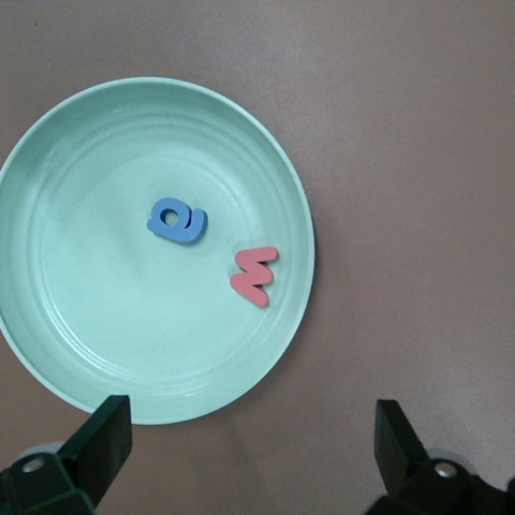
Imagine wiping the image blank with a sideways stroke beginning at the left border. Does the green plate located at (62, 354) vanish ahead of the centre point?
yes
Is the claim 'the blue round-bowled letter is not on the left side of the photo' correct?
no
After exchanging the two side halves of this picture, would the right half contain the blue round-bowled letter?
yes
